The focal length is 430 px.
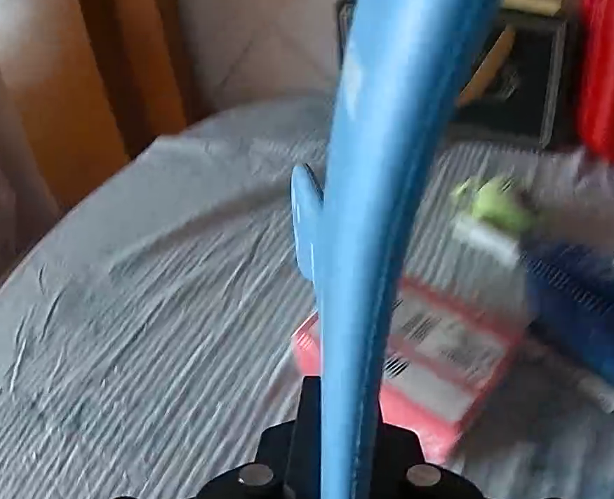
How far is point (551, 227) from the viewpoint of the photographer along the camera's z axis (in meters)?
0.37

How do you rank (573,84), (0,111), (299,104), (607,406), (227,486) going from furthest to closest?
(0,111), (299,104), (573,84), (607,406), (227,486)

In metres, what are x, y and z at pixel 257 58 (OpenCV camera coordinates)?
(-0.088, -0.330, 0.691)

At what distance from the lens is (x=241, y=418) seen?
0.27 metres

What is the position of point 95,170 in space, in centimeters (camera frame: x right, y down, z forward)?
(-41.4, -16.0, 76.2)

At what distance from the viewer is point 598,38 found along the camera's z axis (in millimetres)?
365

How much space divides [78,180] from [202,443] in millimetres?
723

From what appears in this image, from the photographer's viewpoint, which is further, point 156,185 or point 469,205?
point 156,185

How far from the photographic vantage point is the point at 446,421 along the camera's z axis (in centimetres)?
20.1

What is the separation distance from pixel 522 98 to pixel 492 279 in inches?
10.15

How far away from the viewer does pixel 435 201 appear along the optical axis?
42.4cm

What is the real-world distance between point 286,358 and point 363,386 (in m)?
0.26

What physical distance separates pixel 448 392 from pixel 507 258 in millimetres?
181

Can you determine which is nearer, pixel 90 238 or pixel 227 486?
pixel 227 486

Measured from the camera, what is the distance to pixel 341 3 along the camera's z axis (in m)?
0.46

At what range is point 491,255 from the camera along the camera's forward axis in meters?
0.35

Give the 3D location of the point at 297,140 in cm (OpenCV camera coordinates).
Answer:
(-1.3, -14.5, 55.9)

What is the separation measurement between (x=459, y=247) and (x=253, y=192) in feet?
0.75

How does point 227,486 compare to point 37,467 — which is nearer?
point 227,486

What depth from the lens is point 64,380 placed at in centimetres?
31.0

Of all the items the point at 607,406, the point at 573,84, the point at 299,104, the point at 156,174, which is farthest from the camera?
the point at 299,104

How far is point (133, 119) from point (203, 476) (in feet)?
2.14

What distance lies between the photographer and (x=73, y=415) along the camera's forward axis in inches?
11.12
